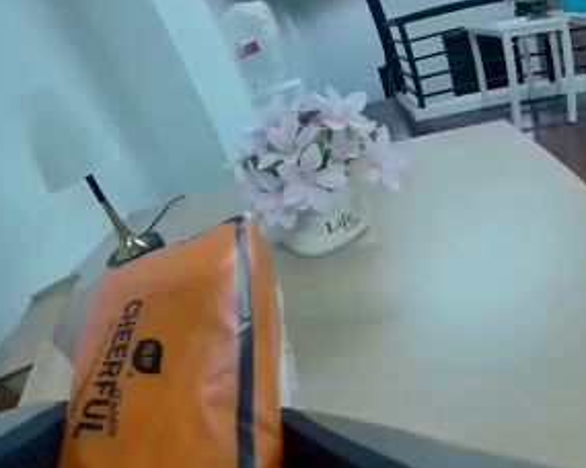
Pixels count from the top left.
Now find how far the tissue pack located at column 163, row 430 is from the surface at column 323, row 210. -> Straight-line distance, the surface at column 323, row 210 to the tissue pack located at column 163, row 430: 10.9 inches.
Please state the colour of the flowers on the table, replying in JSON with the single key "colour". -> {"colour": "pale pink"}
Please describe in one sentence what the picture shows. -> The picture shows an orange package labelled "CHEERFUL" between the gripper's fingers above a light wooden table, with a pot of pale pink flowers and a lamp behind it.
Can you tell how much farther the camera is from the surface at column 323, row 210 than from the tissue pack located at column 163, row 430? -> Subtracting the depth of the tissue pack located at column 163, row 430 from that of the surface at column 323, row 210 gives 10.0 inches.
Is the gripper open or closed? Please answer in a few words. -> Open, around an object
